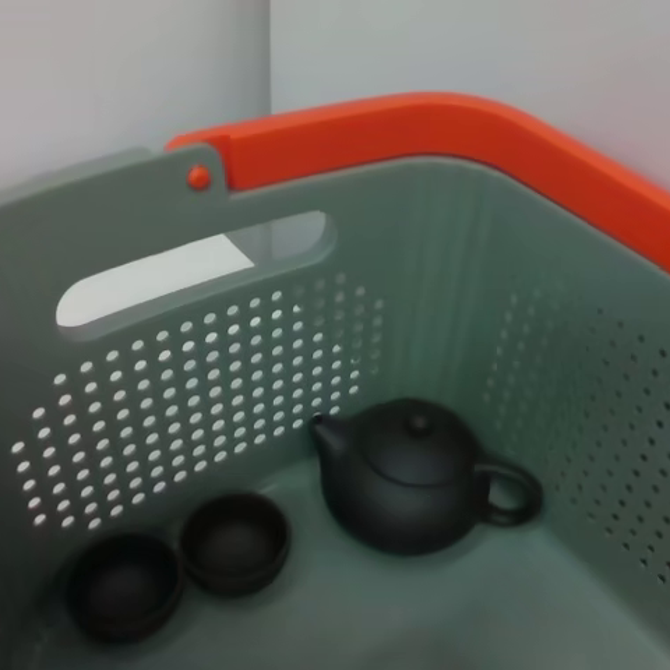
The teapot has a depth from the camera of 379 millimetres.
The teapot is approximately 86 millimetres in width.
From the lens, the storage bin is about 374 millimetres away.
